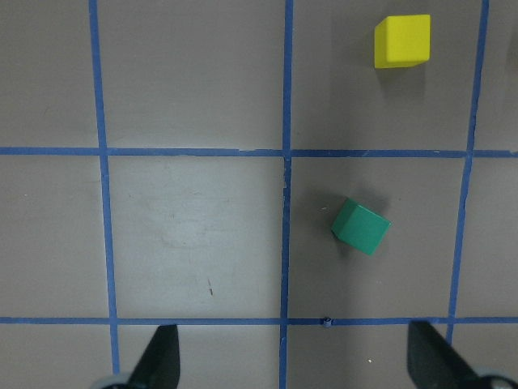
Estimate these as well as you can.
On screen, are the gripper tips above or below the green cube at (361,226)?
below
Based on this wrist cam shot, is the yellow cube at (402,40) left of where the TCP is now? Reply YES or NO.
NO
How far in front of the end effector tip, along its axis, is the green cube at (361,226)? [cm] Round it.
30 centimetres
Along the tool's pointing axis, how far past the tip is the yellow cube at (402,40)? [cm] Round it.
29 centimetres
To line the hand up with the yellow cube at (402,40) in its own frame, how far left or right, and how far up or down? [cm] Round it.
14 centimetres to the right, 20 centimetres up
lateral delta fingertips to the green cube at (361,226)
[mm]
107 millimetres to the right
